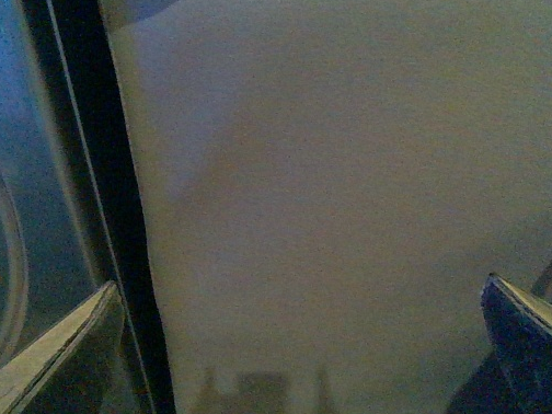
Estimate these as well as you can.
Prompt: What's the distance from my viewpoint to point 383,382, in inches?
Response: Point 383,382 sits about 14.0 in away.

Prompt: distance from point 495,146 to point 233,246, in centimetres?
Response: Close to 17.0 cm.

